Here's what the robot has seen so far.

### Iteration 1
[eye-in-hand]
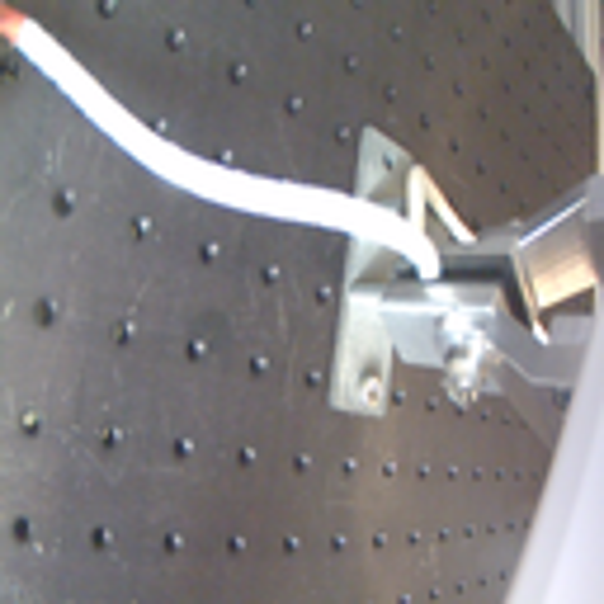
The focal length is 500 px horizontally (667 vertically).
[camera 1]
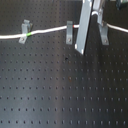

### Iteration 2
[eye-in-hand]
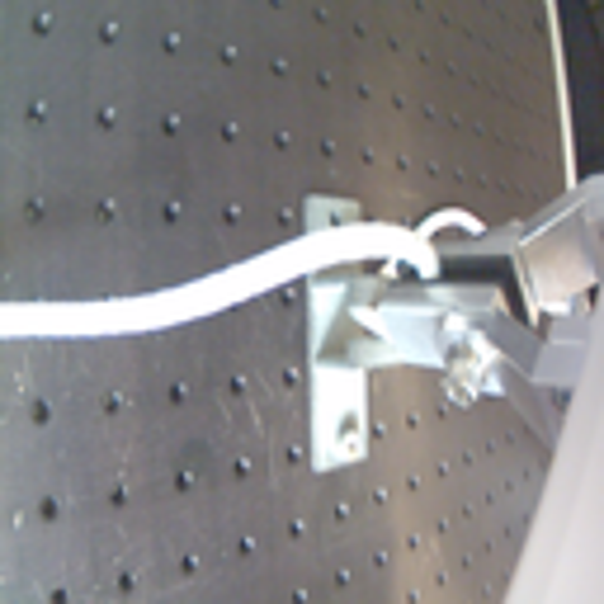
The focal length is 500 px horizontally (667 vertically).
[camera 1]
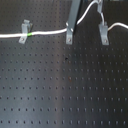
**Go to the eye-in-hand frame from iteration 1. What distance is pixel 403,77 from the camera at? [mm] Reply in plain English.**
Pixel 403,77 sits 215 mm from the camera.

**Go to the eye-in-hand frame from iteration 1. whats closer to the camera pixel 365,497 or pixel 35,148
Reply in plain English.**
Pixel 365,497 and pixel 35,148 differ in depth, and the closer of them is pixel 35,148.

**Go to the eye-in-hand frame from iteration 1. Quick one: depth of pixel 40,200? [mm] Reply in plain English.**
From where the picture was taken, pixel 40,200 is about 127 mm away.

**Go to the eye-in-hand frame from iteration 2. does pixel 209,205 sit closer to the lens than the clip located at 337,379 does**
Yes.

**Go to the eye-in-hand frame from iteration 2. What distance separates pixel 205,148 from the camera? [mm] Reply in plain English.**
The camera sees pixel 205,148 at a depth of 180 mm.

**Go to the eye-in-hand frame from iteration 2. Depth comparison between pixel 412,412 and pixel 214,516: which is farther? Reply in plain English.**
Checking pixel 412,412 against pixel 214,516, the farther from the camera turns out to be pixel 412,412.

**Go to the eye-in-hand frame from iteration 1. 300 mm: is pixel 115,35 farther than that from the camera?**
No.

